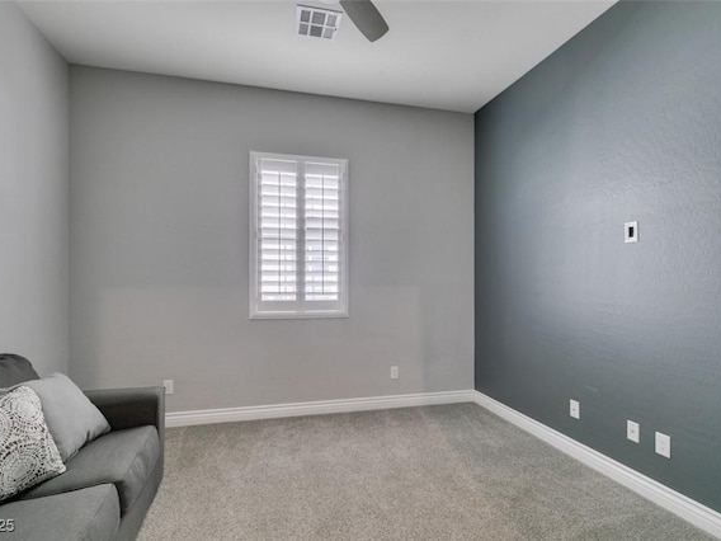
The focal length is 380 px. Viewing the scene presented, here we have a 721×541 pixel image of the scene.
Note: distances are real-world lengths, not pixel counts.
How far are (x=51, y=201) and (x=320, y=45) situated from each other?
89.4 inches

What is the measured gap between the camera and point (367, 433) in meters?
3.07

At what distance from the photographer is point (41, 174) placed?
261 cm

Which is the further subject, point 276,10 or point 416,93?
point 416,93

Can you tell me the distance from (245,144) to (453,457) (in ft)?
9.86

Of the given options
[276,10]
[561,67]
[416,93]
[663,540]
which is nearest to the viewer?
[663,540]

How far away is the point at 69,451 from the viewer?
1.58 meters

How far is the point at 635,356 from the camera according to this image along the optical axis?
2.34 meters

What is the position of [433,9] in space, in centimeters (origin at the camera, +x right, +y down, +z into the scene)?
(46, -164, 243)

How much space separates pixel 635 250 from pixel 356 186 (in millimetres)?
2234

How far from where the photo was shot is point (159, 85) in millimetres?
3181

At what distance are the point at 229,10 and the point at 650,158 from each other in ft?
8.85

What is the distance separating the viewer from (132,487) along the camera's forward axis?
5.14 ft

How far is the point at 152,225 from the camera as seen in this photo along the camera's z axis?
3.15 metres

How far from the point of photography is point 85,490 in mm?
1393

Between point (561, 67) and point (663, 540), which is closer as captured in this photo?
point (663, 540)

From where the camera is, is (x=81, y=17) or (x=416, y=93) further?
(x=416, y=93)

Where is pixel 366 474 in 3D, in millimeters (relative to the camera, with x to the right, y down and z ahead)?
(34, 1288, 2429)

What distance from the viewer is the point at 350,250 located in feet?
11.9

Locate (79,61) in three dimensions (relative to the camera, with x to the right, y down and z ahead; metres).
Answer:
(-2.22, -1.65, 2.97)

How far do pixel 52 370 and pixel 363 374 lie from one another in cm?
247

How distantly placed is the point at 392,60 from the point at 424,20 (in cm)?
48

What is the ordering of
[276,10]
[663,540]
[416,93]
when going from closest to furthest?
[663,540] → [276,10] → [416,93]
